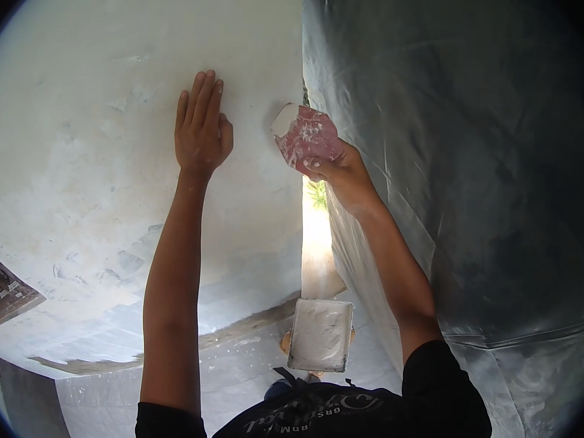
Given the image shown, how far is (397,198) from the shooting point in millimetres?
358

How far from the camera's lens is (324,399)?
0.988ft

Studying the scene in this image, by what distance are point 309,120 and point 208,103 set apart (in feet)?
0.470

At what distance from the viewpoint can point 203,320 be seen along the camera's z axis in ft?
2.884

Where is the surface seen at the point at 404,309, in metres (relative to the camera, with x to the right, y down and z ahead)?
(0.190, 0.150, 0.319)

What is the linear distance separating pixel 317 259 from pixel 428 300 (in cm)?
147.0

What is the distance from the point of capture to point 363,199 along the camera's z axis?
0.935ft

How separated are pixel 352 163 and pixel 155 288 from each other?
12.19 inches

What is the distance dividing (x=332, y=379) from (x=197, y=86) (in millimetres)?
1536

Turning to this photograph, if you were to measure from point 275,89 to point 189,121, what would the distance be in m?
0.146

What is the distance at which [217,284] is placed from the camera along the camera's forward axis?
0.693 metres

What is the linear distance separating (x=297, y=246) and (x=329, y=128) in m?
0.489

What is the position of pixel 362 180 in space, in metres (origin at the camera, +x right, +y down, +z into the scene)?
(0.092, -0.050, 0.280)

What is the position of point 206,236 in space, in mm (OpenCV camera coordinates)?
(-200, 40, 497)

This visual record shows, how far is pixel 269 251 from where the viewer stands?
2.177 ft

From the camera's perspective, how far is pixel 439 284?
30.7cm

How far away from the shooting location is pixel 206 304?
0.766m

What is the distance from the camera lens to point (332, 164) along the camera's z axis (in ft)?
0.934
